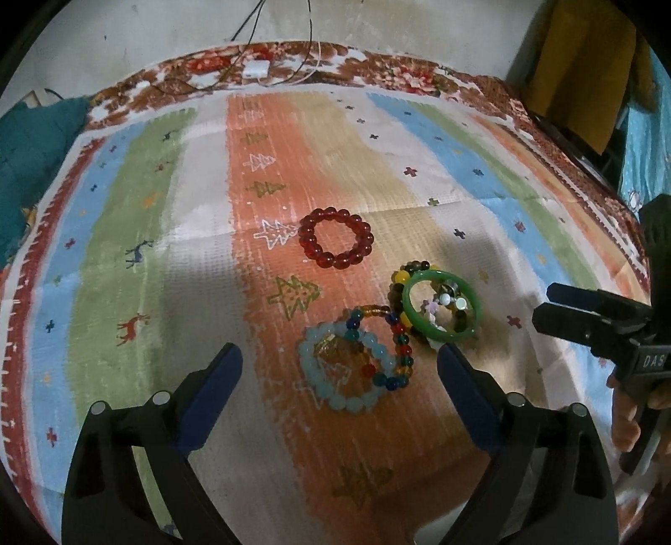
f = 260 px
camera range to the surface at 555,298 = 176 millimetres
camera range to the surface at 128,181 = 247 millimetres
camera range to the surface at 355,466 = 134 millimetres
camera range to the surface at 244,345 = 171 millimetres
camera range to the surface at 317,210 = 253 millimetres
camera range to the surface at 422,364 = 183 millimetres
